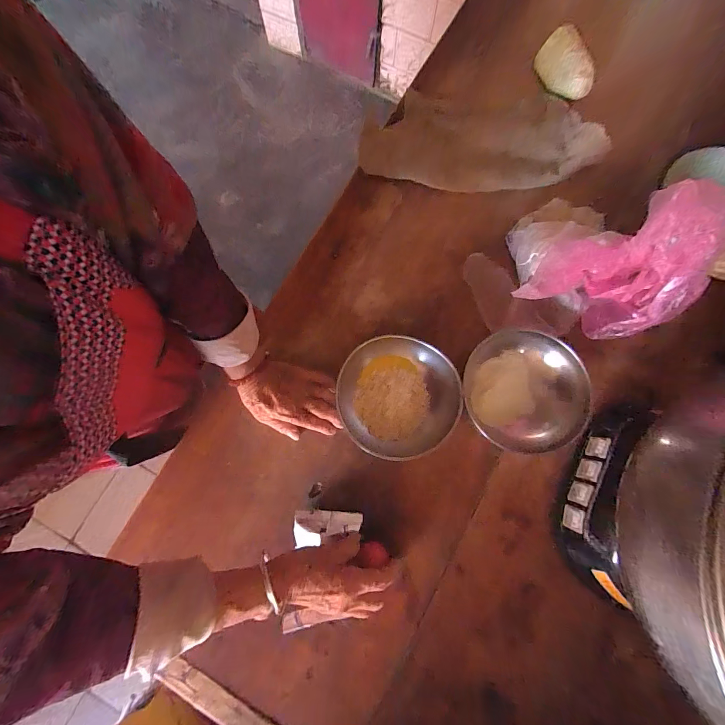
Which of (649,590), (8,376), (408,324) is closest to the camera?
(8,376)

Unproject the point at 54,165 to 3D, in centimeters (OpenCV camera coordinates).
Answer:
(-14.7, -9.4, 15.4)

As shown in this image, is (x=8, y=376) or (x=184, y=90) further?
(x=184, y=90)

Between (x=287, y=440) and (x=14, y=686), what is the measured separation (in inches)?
11.43

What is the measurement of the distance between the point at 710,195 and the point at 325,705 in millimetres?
640

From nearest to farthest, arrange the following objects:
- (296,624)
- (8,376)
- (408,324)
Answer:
(8,376) < (296,624) < (408,324)

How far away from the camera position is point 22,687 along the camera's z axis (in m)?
0.204

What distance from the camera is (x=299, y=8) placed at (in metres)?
1.238

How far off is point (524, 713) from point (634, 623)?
169 mm

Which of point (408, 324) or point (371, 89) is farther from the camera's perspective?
point (371, 89)

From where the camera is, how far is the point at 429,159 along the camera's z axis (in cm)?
56.1

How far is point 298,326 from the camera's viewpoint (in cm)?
49.0

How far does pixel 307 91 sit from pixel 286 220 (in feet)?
1.956

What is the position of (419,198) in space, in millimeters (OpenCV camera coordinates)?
(95, -276, 540)

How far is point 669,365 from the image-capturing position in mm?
447

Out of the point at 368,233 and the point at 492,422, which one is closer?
the point at 492,422

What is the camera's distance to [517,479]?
435 mm

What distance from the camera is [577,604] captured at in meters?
0.392

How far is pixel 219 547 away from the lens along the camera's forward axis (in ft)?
1.342

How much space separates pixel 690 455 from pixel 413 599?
1.099ft

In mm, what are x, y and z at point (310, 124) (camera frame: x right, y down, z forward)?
(-230, -1049, 1423)

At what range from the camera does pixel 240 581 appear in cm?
32.0

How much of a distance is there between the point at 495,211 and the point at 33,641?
683 mm
